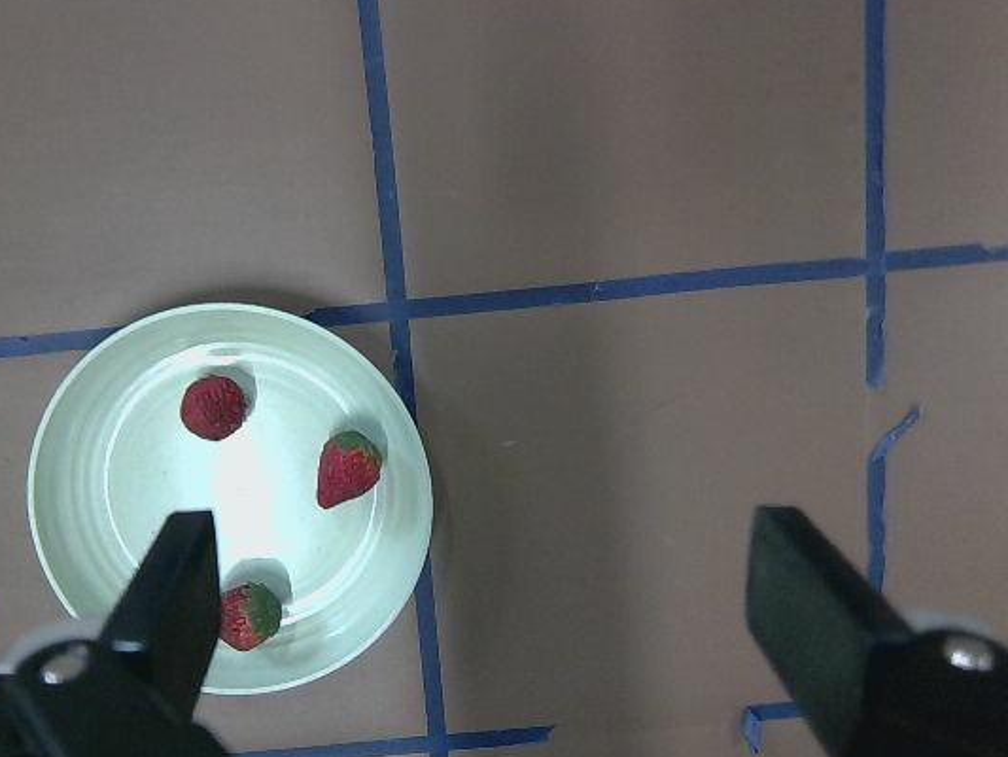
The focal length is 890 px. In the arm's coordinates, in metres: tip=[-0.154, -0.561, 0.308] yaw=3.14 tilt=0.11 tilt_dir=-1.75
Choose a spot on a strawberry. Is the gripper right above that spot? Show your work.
Strawberry: pixel (350, 460)
Going straight down, the gripper lands at: (444, 337)
Gap right in the image ~ -0.046 m
Gap up in the image ~ -0.054 m
Image right, in the arm's axes = (cos(yaw), sin(yaw)) = (cos(3.14), sin(3.14)) = (-1.000, 0.002)
Image up, in the arm's axes = (-sin(yaw), cos(yaw)) = (-0.002, -1.000)
Move = gap right * image right + gap up * image up = -0.046 * (-1.000, 0.002) + (-0.054) * (-0.002, -1.000) = (0.046, 0.054) m
Target = tip + move = (-0.154, -0.561) + (0.046, 0.054) = (-0.108, -0.507) m
Length of the move = sqrt(0.046**2 + 0.054**2) = 0.071 m
Lined up (within 0.02 m)? 0.071 >= 0.02, so no
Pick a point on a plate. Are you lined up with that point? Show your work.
Plate: pixel (114, 462)
Going straight down, the gripper lands at: (444, 337)
Gap right in the image ~ -0.166 m
Gap up in the image ~ -0.060 m
Image right, in the arm's axes = (cos(yaw), sin(yaw)) = (cos(3.14), sin(3.14)) = (-1.000, 0.002)
Image up, in the arm's axes = (-sin(yaw), cos(yaw)) = (-0.002, -1.000)
Move = gap right * image right + gap up * image up = -0.166 * (-1.000, 0.002) + (-0.060) * (-0.002, -1.000) = (0.166, 0.060) m
Target = tip + move = (-0.154, -0.561) + (0.166, 0.060) = (0.012, -0.501) m
Length of the move = sqrt(0.166**2 + 0.060**2) = 0.177 m
Lined up (within 0.02 m)? 0.177 >= 0.02, so no
